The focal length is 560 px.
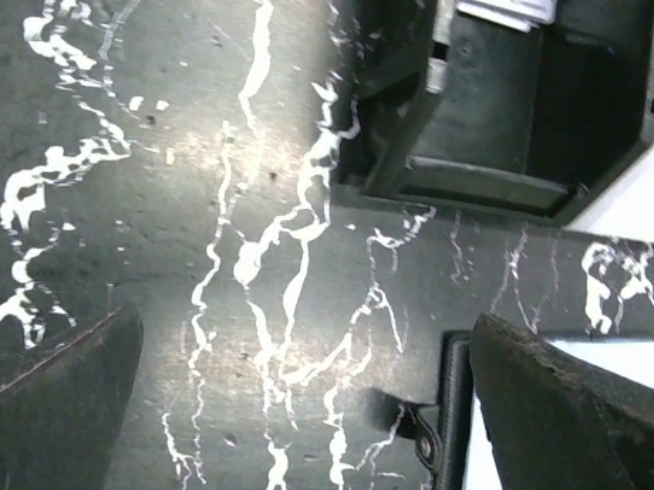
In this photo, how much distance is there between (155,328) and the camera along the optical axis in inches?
10.44

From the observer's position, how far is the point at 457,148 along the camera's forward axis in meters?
0.311

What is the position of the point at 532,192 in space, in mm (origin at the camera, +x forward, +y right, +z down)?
(280, 102, -26)

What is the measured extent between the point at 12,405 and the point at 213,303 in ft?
0.622

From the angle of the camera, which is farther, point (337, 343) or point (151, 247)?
point (337, 343)

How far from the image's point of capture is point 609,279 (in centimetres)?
35.3

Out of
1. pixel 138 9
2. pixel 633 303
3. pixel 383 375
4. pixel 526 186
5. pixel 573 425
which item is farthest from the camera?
pixel 633 303

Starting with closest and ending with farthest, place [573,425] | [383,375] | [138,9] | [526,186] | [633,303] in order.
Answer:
[573,425] → [138,9] → [526,186] → [383,375] → [633,303]

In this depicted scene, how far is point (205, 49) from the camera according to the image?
266mm

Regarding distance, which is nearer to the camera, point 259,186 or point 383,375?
point 259,186

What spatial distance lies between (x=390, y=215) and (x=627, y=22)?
0.481 ft

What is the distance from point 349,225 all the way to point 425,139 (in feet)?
0.208

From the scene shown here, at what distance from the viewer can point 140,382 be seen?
0.264 meters

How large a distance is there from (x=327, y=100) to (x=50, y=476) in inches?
8.97

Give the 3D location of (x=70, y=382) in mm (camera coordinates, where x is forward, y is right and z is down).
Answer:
(104, -49, 26)

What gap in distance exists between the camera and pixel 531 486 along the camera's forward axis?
10.8 cm

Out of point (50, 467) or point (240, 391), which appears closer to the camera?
point (50, 467)

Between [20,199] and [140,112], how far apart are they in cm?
6.6

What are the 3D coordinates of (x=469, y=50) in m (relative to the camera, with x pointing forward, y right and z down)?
(0.310, 0.079, -0.107)

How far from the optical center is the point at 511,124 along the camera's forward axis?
0.321m

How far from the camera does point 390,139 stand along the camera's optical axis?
0.242 metres

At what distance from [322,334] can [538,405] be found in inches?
7.62

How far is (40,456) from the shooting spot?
9.3cm
